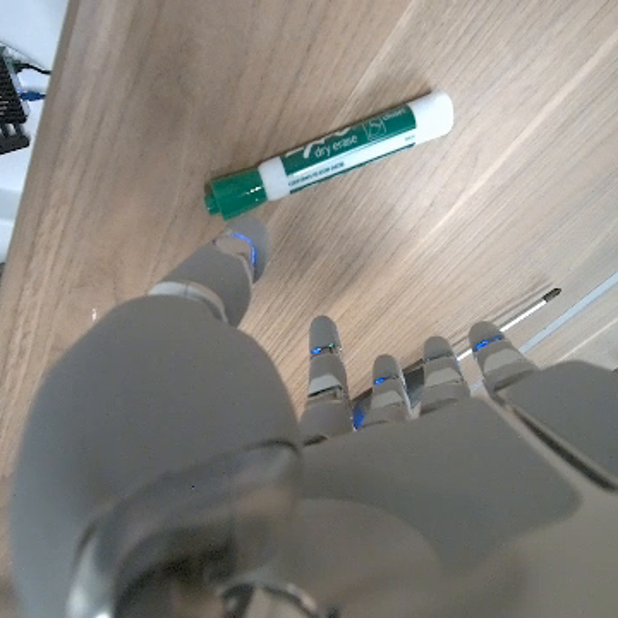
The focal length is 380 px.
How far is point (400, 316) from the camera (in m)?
0.308
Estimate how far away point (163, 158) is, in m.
0.171
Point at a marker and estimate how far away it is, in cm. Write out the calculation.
Location: (328, 155)
Opposite edges: (204, 205), (452, 108)
Size in pixels = sqrt((452 - 204)^2 + (205 - 108)^2) = 266 px
Physical size ≈ 12.3 cm
Distance from the camera = focal length * physical size / size in pixels = 380 * 12.3 / 266 = 17.6 cm
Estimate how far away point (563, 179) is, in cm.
25.1
